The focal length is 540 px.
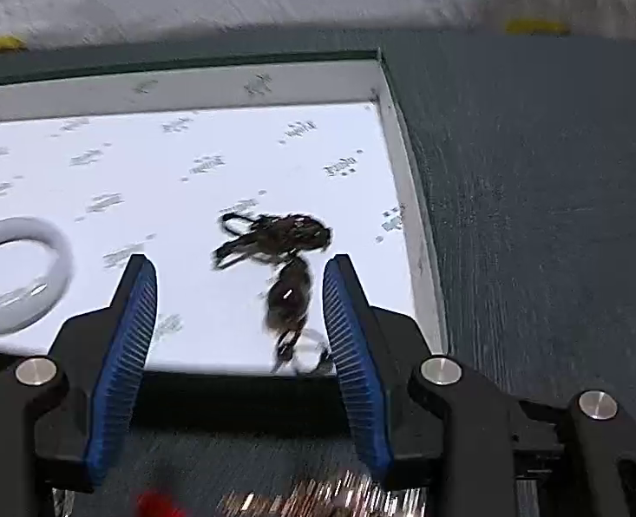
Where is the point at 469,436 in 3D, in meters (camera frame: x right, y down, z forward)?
(0.022, 0.026, 0.073)

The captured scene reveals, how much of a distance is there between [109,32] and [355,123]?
0.32 m

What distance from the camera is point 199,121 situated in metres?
0.31

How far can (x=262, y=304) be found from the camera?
0.22m

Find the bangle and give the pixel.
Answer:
(12, 272)

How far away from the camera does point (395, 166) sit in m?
0.27

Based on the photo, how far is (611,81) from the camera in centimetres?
36.2

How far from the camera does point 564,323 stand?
211 mm

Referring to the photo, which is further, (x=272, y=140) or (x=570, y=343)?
(x=272, y=140)

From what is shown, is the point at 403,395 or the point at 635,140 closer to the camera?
the point at 403,395

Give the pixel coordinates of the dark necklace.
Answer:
(281, 246)

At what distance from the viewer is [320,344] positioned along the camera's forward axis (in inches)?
8.09

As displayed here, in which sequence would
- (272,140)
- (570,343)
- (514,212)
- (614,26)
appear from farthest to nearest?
(614,26), (272,140), (514,212), (570,343)

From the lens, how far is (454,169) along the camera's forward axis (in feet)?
0.94

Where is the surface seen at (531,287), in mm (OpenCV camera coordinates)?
(95, 16, 226)

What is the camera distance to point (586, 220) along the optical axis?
0.25 metres

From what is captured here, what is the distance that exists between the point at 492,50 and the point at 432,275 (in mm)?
296

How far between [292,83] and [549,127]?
0.17 meters

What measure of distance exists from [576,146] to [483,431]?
28.0 centimetres
